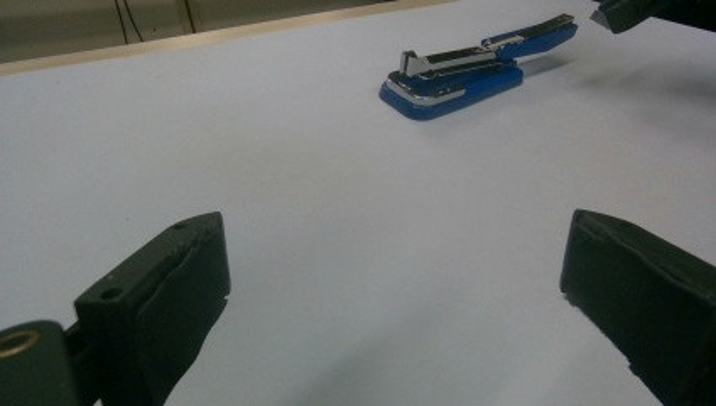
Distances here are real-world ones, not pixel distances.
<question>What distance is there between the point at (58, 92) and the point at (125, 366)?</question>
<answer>329 mm.</answer>
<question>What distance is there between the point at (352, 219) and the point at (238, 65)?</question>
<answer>220 mm.</answer>
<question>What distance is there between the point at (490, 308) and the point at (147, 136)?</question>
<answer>243 mm.</answer>
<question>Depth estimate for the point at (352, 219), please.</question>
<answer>204 mm.</answer>
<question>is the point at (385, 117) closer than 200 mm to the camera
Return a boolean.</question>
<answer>False</answer>
